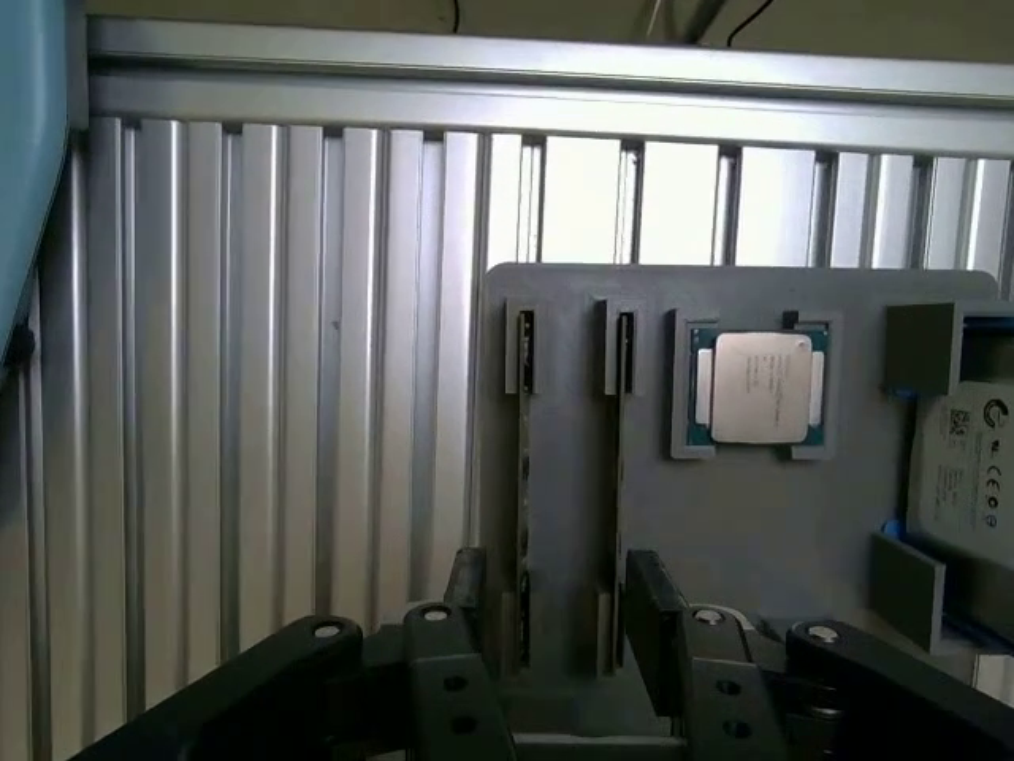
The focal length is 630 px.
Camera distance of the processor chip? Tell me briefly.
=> It's about 235 mm away.
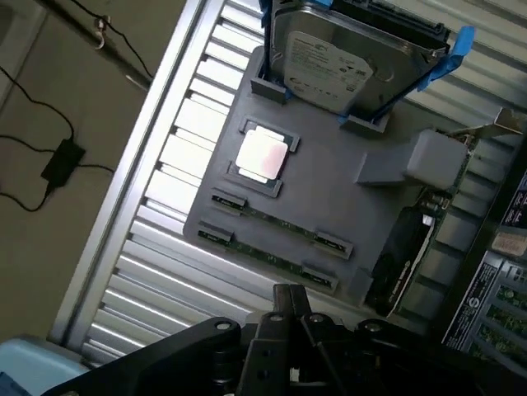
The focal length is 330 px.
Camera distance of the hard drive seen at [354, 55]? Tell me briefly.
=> It's about 200 mm away.
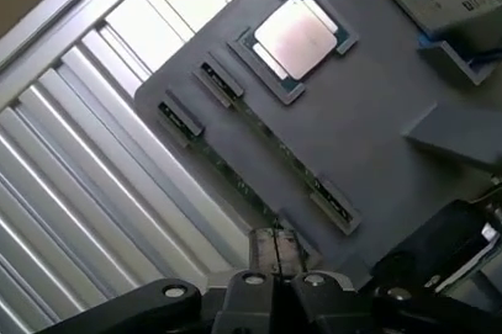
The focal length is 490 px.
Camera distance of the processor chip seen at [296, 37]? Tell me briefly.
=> It's about 306 mm away.
